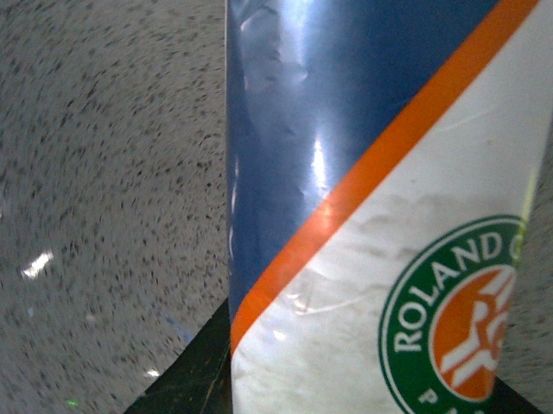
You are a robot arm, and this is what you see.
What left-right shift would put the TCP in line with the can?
right: 0.010 m
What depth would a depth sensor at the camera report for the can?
0.055 m
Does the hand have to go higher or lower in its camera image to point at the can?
up
